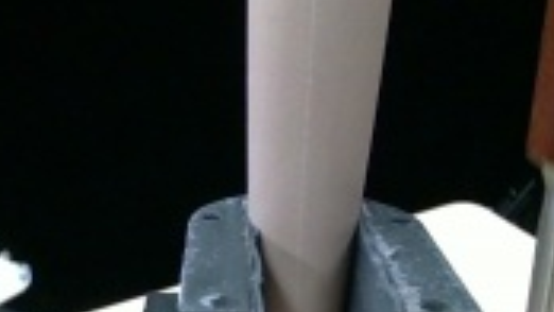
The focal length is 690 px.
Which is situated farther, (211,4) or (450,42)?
(450,42)

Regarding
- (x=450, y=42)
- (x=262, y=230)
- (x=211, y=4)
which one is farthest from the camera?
(x=450, y=42)

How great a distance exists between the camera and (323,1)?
7.9 centimetres

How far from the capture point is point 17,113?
3.470ft

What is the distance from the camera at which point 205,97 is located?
46.95 inches

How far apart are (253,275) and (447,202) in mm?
1517

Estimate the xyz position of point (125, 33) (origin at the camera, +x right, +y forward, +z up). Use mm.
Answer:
(-239, 1092, 192)

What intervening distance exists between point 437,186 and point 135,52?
0.74 metres

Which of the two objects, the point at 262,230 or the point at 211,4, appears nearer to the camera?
the point at 262,230

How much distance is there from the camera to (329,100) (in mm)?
84

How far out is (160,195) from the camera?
121.7 centimetres

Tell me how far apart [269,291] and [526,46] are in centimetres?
151.2

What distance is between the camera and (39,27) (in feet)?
3.38

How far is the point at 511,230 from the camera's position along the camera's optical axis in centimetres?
66.1

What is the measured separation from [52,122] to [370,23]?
1.07 meters

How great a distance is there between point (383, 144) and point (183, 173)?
0.42 metres

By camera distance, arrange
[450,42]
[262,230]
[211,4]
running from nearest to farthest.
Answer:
[262,230] → [211,4] → [450,42]

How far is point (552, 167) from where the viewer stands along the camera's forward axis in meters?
0.16

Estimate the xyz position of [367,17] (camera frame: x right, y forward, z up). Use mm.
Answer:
(10, 81, 16)

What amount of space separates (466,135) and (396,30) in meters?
0.32

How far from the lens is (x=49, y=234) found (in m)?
1.15

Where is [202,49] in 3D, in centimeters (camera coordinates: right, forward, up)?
(-12.6, 115.9, 17.5)
